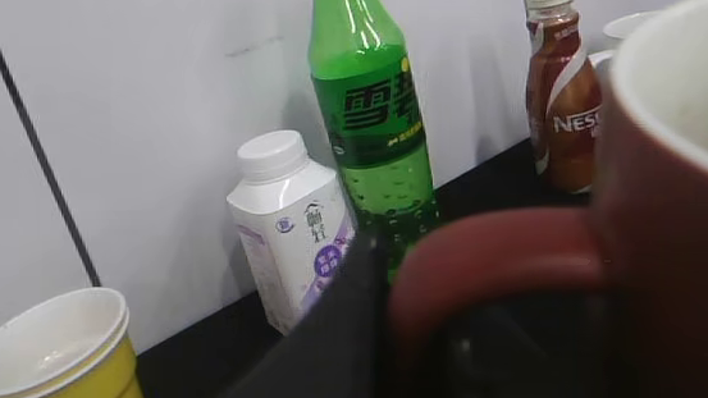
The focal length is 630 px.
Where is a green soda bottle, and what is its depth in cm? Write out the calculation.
Location: (357, 55)
Endpoints: (320, 104), (413, 83)
Apparent size = sqrt((413 - 320)^2 + (104 - 83)^2) = 95 px
True size: about 5.6 cm
Depth = focal length * true size / apparent size = 630 * 5.6 / 95 = 37.1 cm
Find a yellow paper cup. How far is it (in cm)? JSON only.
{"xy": [87, 392], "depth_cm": 27.6}
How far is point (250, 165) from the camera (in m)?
0.35
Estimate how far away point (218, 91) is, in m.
0.40
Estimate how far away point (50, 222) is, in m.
0.36
